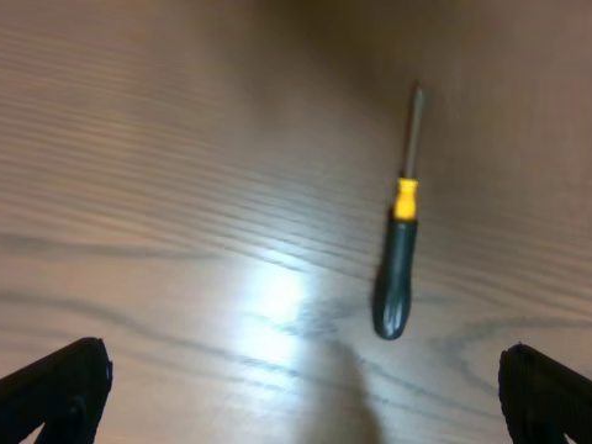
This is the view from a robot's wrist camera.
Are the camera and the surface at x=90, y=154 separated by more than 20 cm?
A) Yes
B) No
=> A)
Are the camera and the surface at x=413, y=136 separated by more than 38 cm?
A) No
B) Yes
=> A)
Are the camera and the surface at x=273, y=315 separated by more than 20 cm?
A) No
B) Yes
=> B)
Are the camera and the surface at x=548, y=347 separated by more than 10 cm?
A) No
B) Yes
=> B)
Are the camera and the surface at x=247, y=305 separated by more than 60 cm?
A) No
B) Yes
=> A)
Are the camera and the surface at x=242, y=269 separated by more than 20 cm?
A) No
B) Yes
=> B)
